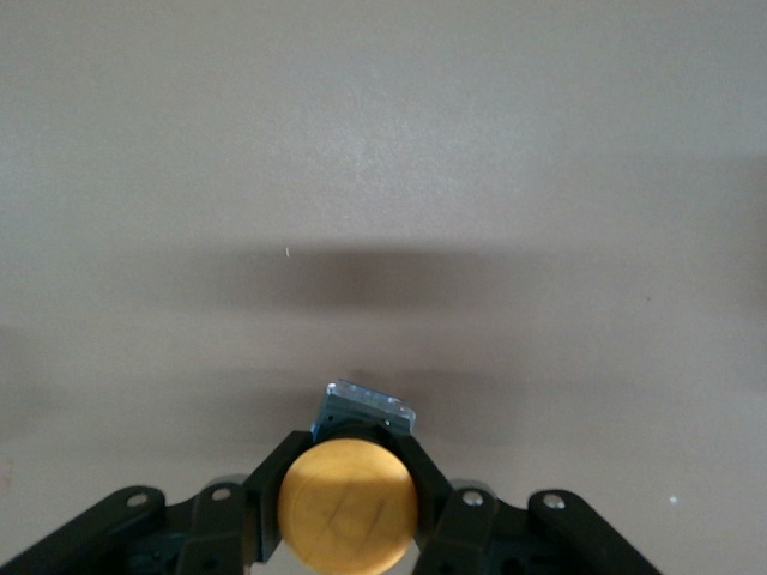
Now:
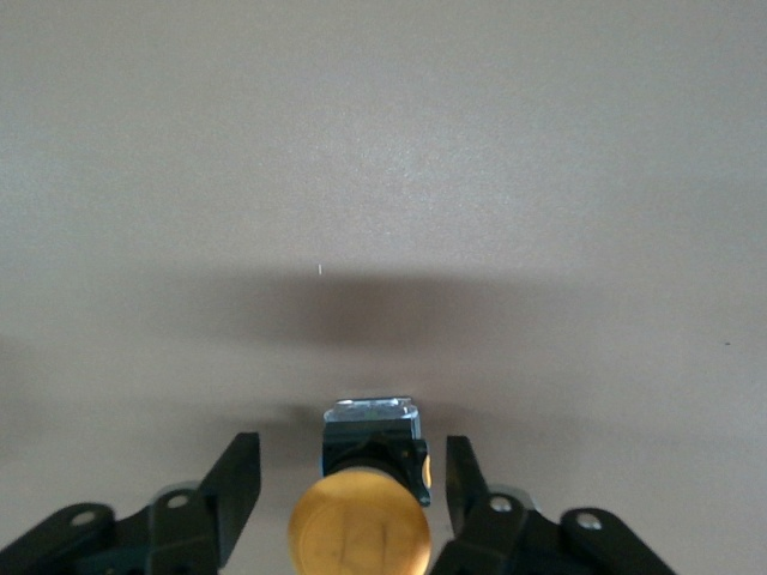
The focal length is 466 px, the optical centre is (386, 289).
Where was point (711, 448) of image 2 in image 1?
[637, 390]
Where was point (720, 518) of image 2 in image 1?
[647, 448]
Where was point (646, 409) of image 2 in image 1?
[581, 359]
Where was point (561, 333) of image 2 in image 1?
[503, 297]
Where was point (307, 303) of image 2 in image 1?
[278, 283]
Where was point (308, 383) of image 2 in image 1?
[284, 353]
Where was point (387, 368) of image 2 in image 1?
[352, 336]
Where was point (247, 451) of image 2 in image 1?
on the gripper
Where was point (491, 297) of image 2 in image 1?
[440, 269]
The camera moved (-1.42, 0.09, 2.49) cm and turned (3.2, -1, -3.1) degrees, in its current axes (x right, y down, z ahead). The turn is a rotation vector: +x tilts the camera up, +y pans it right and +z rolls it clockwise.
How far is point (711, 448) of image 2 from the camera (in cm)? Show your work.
In image 1: (637, 390)
Lens distortion: small
Corrected for the turn = (637, 390) rotated by (-3.2, 1, 3.1) degrees = (645, 433)
Parallax in x = 645 - 711 = -66 px
Pixels from centre = 645 - 386 = 259 px
Depth = (focal length × move right - pixels from centre × move ahead) / parallax = (466 × (-1.42) - 259 × 2.49) / (-66) = (-661.72 - 644.91) / (-66) = -1306.63 / (-66) = 19.8 cm
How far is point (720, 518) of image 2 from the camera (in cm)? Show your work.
In image 1: (647, 448)
Lens distortion: small
Corrected for the turn = (647, 448) rotated by (-3.2, 1, 3.1) degrees = (654, 494)
Parallax in x = 654 - 720 = -66 px
Pixels from centre = 654 - 386 = 268 px
Depth = (focal length × move right - pixels from centre × move ahead) / parallax = (466 × (-1.42) - 268 × 2.49) / (-66) = (-661.72 - 667.32) / (-66) = -1329.04 / (-66) = 20.1 cm
